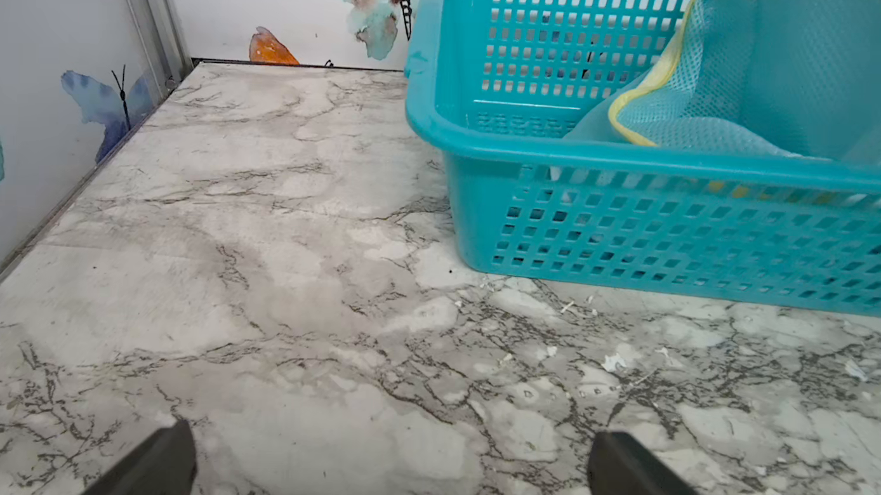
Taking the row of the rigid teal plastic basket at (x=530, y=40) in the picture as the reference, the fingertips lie below it.
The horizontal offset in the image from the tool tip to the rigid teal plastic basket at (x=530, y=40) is 5 in right.
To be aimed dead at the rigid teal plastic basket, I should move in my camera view up.
